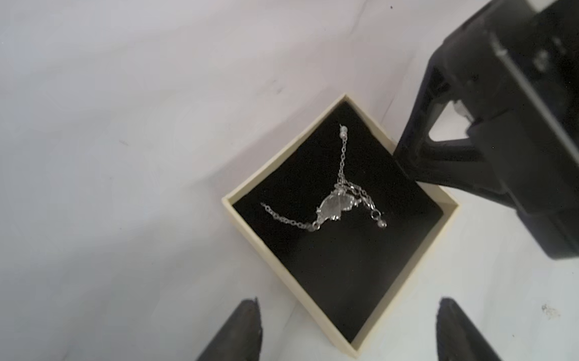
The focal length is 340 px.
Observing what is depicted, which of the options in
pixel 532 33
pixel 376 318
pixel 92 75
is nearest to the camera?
pixel 532 33

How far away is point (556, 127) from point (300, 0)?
0.724 ft

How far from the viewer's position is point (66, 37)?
0.227 m

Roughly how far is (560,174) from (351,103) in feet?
0.380

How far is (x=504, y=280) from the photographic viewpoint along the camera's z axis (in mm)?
183

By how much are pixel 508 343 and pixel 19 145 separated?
273mm

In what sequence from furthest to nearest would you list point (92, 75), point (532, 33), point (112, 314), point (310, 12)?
1. point (310, 12)
2. point (92, 75)
3. point (112, 314)
4. point (532, 33)

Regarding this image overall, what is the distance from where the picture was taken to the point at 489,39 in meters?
0.069

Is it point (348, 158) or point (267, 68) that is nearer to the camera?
point (348, 158)

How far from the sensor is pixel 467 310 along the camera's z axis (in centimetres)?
17.9

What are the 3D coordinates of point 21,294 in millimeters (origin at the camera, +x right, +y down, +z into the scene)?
(-114, 44, 181)

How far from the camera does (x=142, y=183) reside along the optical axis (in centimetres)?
19.8

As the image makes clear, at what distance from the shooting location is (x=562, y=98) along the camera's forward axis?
70 mm

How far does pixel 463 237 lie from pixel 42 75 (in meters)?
0.259

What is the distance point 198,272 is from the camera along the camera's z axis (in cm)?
18.4

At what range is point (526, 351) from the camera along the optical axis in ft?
0.567

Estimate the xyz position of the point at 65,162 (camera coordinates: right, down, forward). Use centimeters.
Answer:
(-11.3, -1.1, 20.1)

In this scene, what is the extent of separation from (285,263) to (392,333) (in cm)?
6.5

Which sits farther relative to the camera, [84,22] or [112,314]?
[84,22]

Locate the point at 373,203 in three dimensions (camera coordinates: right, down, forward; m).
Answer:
(0.043, 0.010, 0.170)

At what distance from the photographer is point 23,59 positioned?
22.1 cm

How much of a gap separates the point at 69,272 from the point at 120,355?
0.142 feet
